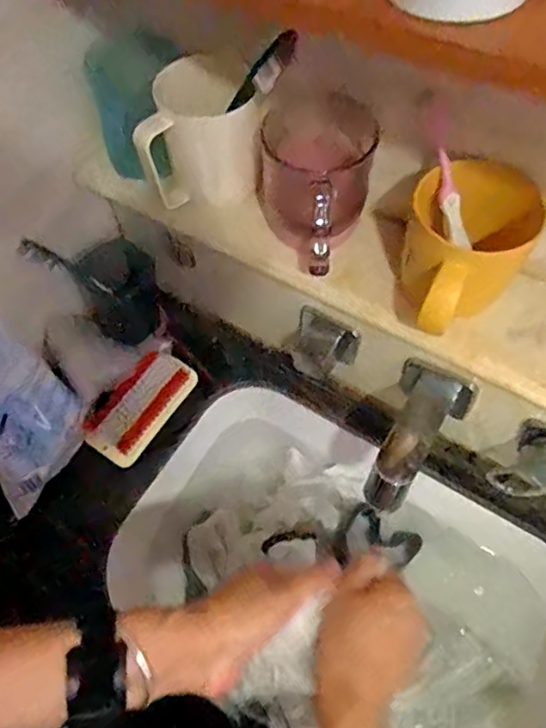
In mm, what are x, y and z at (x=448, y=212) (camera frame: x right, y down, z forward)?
(124, -107, 392)

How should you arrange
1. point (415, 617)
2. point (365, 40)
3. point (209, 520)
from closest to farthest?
1. point (365, 40)
2. point (415, 617)
3. point (209, 520)

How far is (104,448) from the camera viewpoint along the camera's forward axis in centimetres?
58.4

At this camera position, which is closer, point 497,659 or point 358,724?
point 358,724

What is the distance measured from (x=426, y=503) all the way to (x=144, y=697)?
393 millimetres

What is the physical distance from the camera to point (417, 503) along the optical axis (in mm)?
652

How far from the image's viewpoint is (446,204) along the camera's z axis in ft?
1.279

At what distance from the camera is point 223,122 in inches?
16.01

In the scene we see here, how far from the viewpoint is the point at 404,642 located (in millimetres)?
389

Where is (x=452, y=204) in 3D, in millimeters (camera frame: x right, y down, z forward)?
(126, -112, 389)

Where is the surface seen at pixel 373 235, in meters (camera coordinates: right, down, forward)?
(0.082, -0.106, 0.453)

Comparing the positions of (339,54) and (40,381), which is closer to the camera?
(339,54)

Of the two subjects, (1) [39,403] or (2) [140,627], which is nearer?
(2) [140,627]

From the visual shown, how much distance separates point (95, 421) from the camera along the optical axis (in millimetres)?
583

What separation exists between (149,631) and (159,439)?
263mm

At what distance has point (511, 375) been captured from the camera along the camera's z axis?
41.2cm

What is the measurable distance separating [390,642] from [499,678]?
249 millimetres

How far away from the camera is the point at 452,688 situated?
555 mm

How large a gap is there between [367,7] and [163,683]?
44.2 centimetres

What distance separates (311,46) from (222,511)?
475 millimetres

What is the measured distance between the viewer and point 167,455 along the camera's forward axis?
604 millimetres

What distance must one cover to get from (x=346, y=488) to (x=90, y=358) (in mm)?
315

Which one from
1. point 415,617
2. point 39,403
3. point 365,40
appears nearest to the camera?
point 365,40
